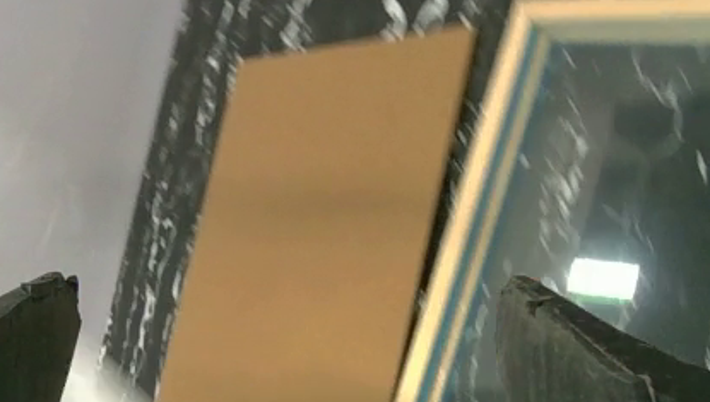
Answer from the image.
Seen from the camera, the surface at column 120, row 70 lies at a depth of 83.9 centimeters.
Seen from the camera, the surface at column 4, row 65 lies at a depth of 76.4 centimeters.
Seen from the camera, the surface at column 28, row 158 lies at a depth of 78.3 centimeters.
Seen from the camera, the surface at column 385, row 245 lies at a depth of 49.4 centimeters.
Seen from the camera, the surface at column 77, row 67 lies at a depth of 81.0 centimeters.
Seen from the camera, the surface at column 180, row 332 lies at a depth of 68.5 centimeters.
